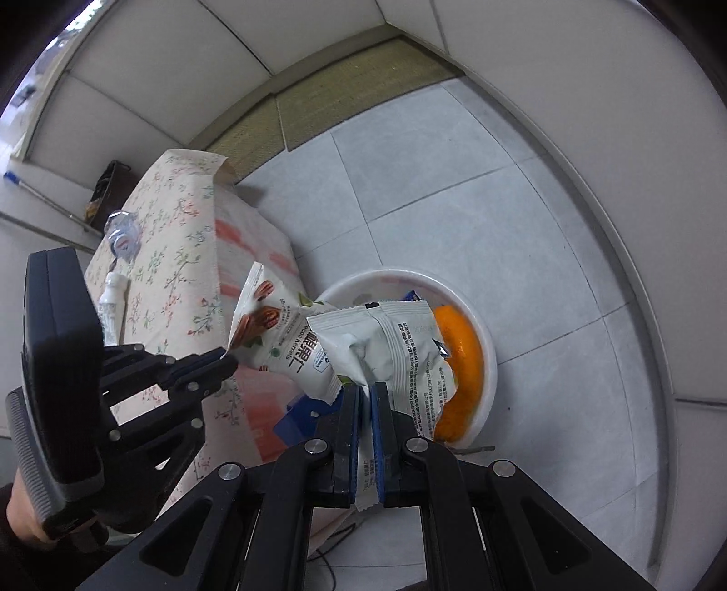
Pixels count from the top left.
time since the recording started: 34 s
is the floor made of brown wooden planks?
no, it's grey tiles

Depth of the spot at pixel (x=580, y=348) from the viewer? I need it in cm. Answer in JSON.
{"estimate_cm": 30.6}

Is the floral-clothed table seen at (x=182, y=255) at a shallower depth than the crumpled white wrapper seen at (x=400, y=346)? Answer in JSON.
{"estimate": false}

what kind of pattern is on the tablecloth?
small flowers and leaves

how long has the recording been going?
34 seconds

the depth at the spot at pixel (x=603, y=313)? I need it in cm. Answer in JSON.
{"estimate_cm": 29.8}

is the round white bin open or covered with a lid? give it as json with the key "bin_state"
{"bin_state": "open"}

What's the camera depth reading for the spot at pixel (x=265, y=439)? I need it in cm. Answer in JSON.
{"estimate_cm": 20.9}

